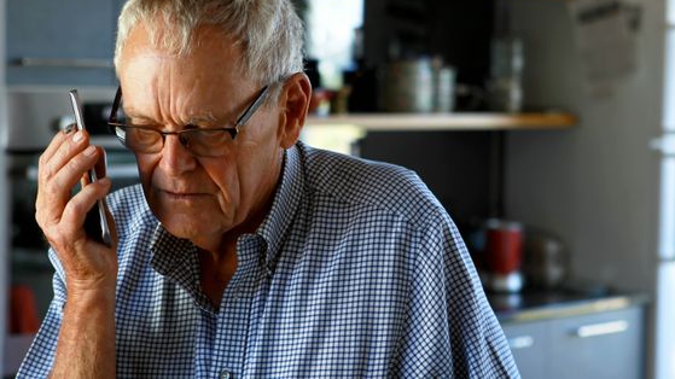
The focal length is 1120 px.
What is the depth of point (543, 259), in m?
3.857
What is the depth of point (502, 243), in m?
3.730
